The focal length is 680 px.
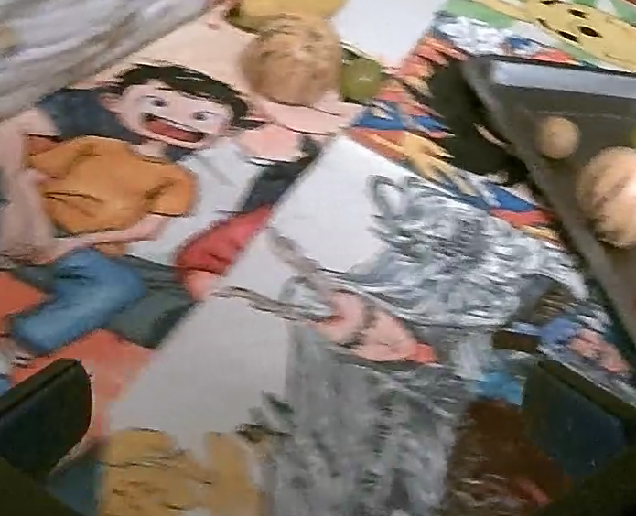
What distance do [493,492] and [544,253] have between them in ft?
0.499

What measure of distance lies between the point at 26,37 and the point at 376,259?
18.0cm

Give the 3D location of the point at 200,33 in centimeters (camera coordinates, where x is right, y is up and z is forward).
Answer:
(-7.4, 14.1, 40.7)

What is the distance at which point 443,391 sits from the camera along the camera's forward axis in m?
0.248

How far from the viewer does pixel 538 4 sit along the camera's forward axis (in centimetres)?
64.0

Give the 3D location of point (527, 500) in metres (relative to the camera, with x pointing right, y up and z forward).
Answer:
(0.070, -0.082, 0.210)

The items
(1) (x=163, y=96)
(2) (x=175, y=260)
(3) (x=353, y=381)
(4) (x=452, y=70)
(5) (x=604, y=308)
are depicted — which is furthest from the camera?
(4) (x=452, y=70)

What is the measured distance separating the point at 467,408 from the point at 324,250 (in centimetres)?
9.3

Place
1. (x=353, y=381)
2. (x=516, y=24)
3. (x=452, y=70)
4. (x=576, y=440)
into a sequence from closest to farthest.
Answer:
(x=576, y=440)
(x=353, y=381)
(x=452, y=70)
(x=516, y=24)

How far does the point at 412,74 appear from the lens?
441 mm

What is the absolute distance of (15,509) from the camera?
2.70 inches

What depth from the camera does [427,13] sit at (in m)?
0.543

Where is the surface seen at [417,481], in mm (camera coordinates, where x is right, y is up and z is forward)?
(33, -74, 215)

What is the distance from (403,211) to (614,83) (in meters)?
0.283

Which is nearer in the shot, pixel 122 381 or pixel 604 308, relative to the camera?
pixel 122 381

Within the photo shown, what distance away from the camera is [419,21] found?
525 millimetres

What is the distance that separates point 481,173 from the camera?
0.373 m

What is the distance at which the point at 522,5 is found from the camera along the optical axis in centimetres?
62.4

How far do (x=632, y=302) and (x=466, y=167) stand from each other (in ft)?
0.406

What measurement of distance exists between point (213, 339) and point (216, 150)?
12.4 centimetres

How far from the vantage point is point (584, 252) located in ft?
1.051

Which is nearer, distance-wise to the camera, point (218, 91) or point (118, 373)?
point (118, 373)

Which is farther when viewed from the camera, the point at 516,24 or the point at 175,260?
the point at 516,24
